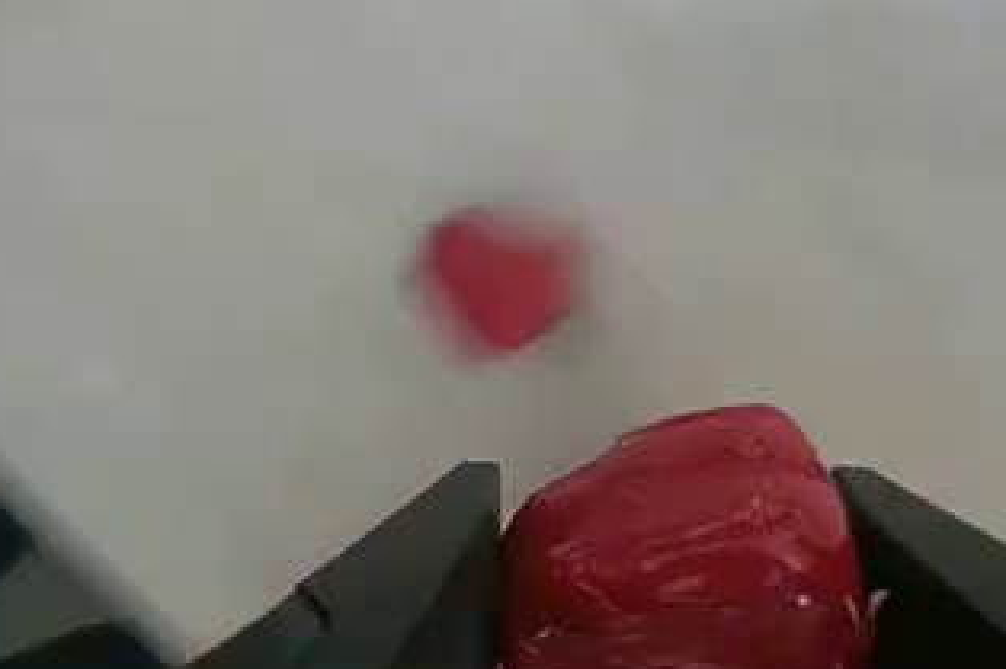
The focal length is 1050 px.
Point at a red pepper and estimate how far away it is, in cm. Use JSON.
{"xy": [687, 609], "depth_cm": 8.5}
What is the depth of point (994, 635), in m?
0.07
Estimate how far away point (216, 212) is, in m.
0.27
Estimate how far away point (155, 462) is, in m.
0.31
